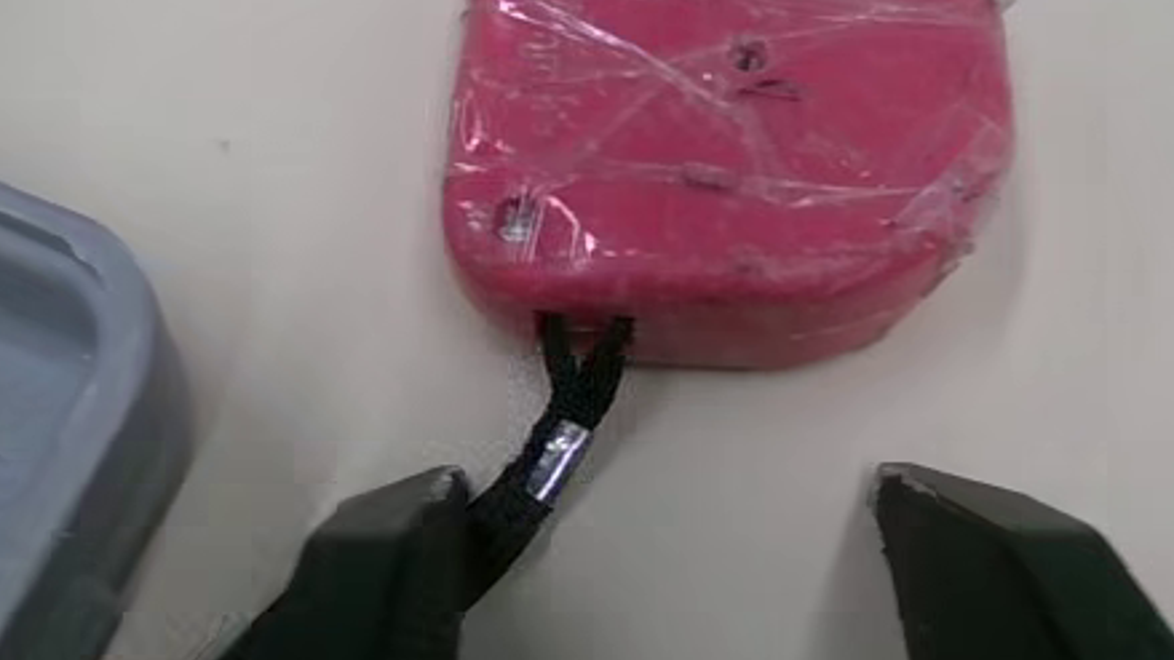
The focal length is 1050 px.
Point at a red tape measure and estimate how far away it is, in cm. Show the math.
Pixel: (728, 108)
Endpoints: (449, 112), (1011, 126)
Apparent span = √((1011 − 449)² + (126 − 112)²) = 562 px
Physical span ≈ 5.6 cm
Depth = focal length × physical span ÷ apparent span = 1050 × 5.6 ÷ 562 = 10.5 cm
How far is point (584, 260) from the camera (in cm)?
9.7
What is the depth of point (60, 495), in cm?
8.2
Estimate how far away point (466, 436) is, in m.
0.107
